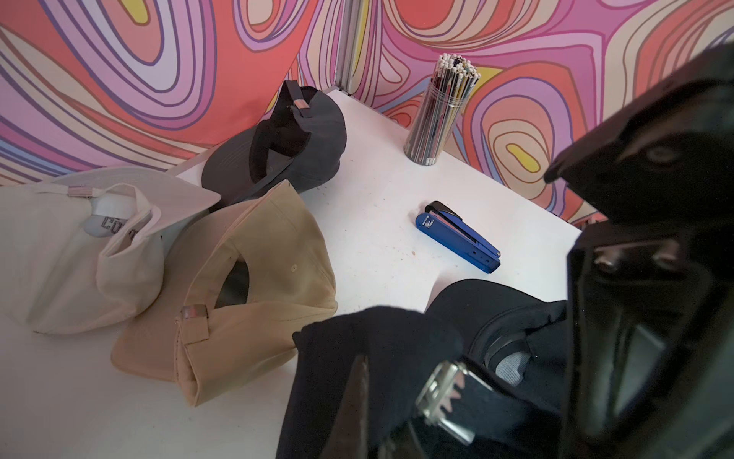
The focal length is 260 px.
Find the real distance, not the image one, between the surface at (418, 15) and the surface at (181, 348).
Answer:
Around 699 millimetres.
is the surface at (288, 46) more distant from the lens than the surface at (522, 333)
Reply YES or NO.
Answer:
YES.
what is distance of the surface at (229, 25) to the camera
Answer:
Around 413 millimetres.
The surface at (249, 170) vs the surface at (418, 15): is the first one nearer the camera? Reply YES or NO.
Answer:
YES.
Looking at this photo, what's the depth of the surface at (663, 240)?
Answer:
Around 75 millimetres.
